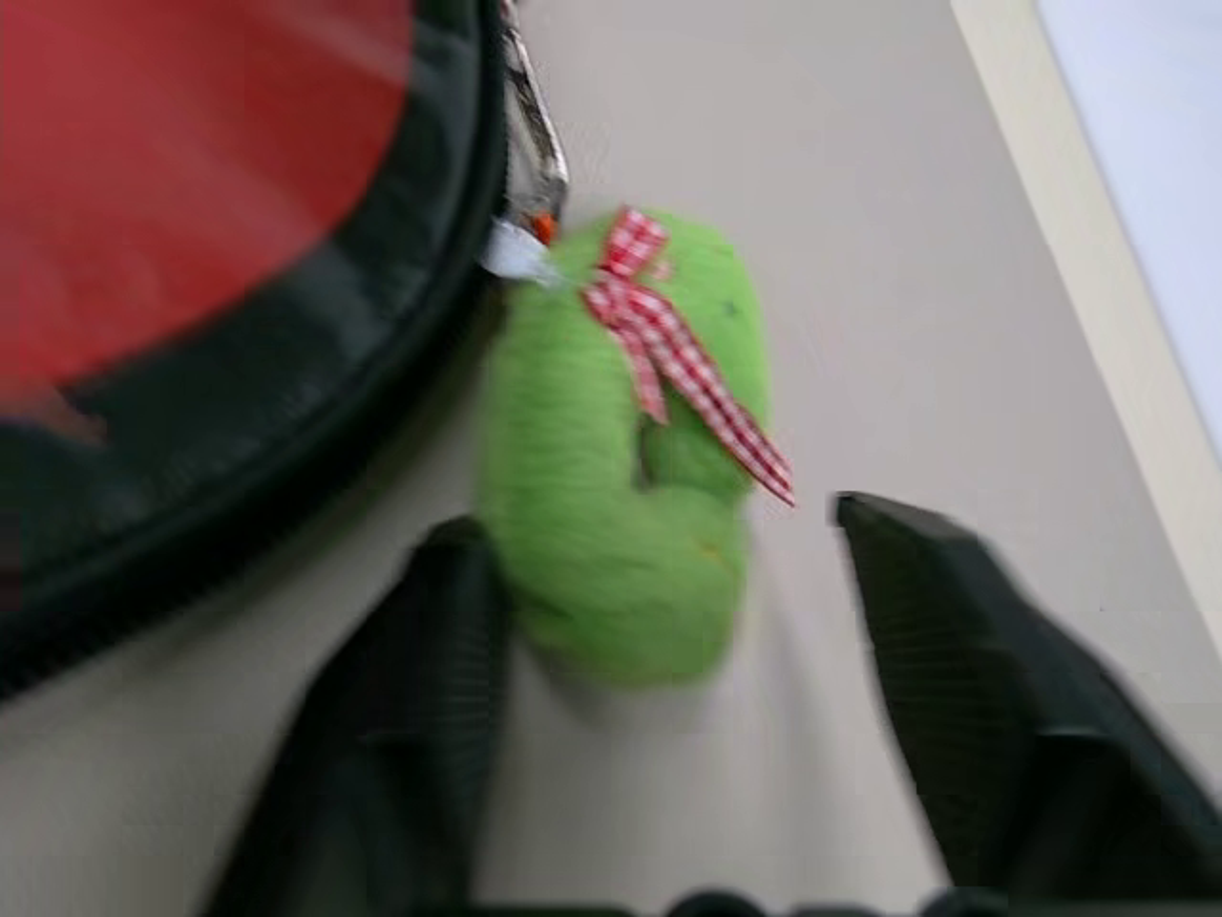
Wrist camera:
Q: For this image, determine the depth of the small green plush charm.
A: The distance from the camera to the small green plush charm comes out to 9.3 cm.
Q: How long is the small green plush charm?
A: Based on the photo, the length of the small green plush charm is estimated at 6.7 cm.
